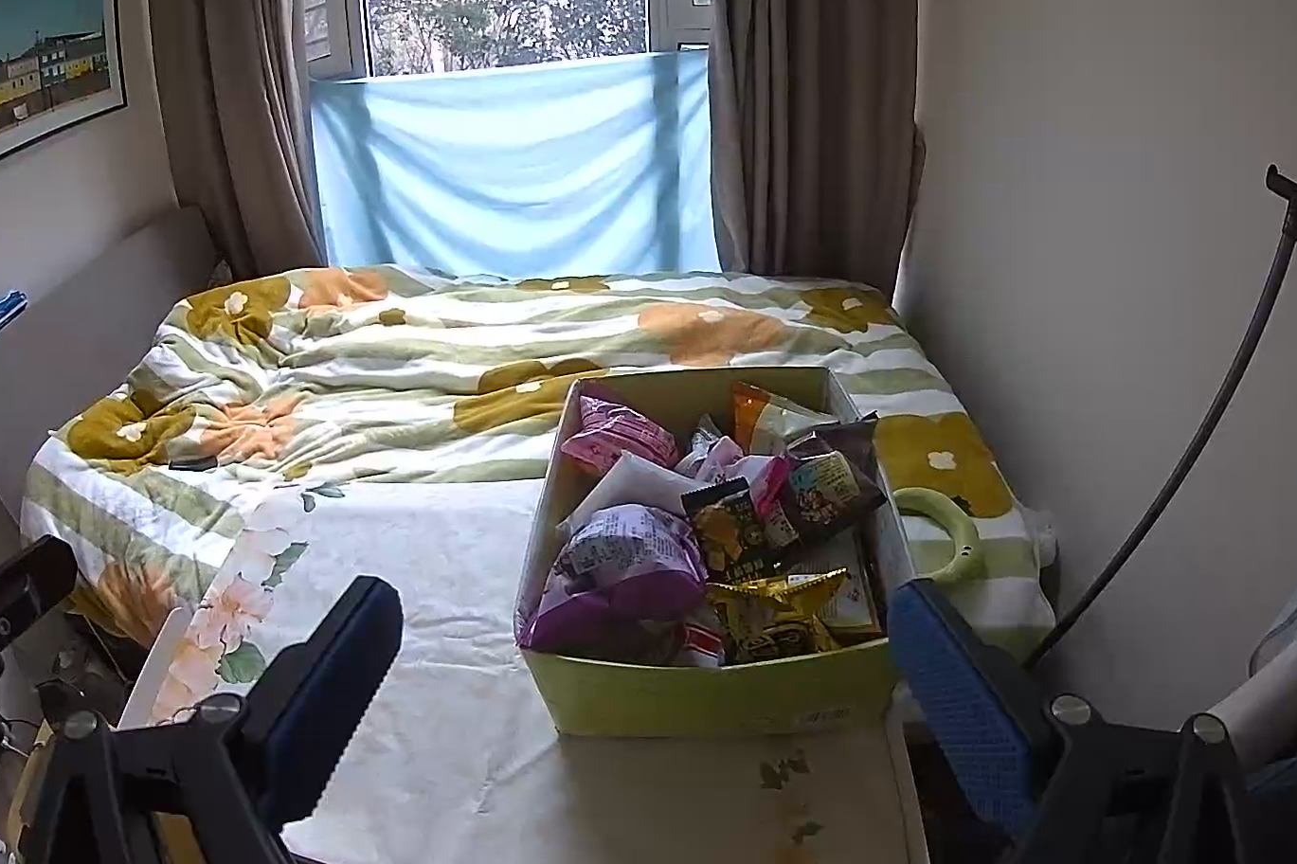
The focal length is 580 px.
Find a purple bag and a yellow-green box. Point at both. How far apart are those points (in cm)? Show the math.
Purple bag: at (630, 569), depth: about 33.3 cm
Yellow-green box: at (836, 690), depth: about 32.6 cm
Gap across the image: about 15.4 cm
Depth gap = 33.3 - 32.6 = 0.7 cm
Distance = sqrt(gap across the image^2 + depth gap^2) = sqrt(15.4^2 + 0.7^2) = 15.4 cm
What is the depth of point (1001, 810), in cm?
6.2
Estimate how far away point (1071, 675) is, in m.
0.716
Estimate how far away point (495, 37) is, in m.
1.370
